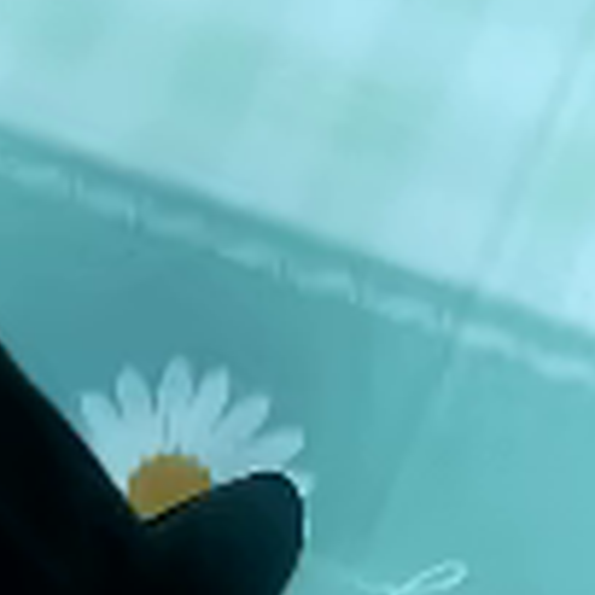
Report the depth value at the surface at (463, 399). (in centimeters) 57.7 centimeters
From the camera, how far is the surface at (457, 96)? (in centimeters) 62.6 centimeters
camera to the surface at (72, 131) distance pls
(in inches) 25.0 inches
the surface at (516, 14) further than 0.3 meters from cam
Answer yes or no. yes
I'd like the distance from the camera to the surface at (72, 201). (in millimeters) 623 millimeters
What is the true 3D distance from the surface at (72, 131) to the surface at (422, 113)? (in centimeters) 16.0 centimeters
